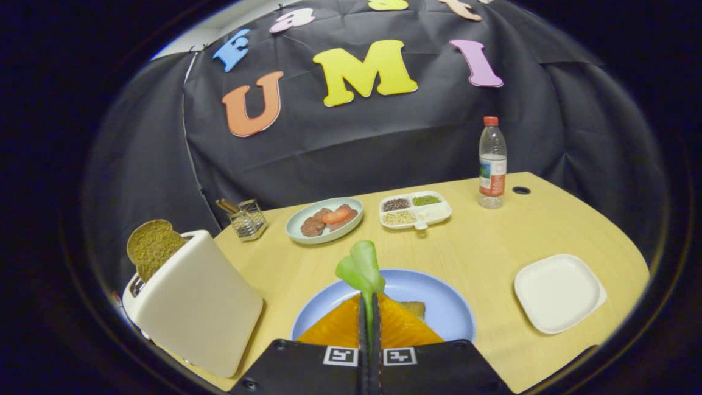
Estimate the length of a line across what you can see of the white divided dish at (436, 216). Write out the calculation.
Actual size ~ 16.6 cm
Edge pixels: (378, 216), (450, 207)
Apparent size = sqrt((450 - 378)**2 + (216 - 207)**2) = 73 px
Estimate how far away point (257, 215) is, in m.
0.493
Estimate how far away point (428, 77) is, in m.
0.545
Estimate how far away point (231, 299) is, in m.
0.162
